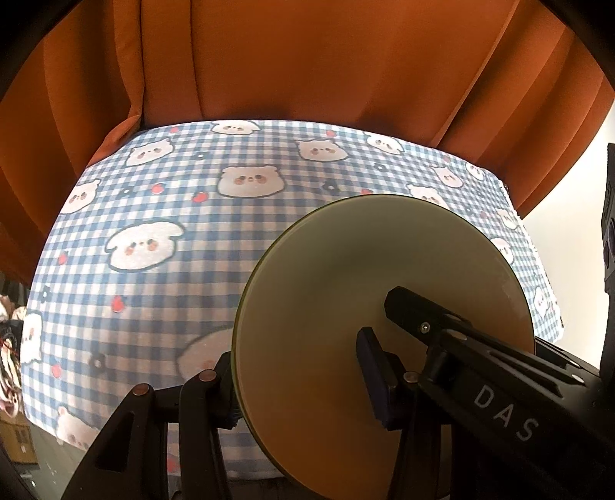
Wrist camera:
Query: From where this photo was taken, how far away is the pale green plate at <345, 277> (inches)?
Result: Approximately 4.5 inches
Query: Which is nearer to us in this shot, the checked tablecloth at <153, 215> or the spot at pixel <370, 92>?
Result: The checked tablecloth at <153, 215>
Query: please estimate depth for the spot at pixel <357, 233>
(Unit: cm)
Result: Approximately 10.5 centimeters
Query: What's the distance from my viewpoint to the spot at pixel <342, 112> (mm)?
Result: Approximately 449 millimeters
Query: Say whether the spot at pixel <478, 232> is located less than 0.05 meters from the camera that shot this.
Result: Nope
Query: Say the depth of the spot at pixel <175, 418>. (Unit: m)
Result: Approximately 0.061 meters
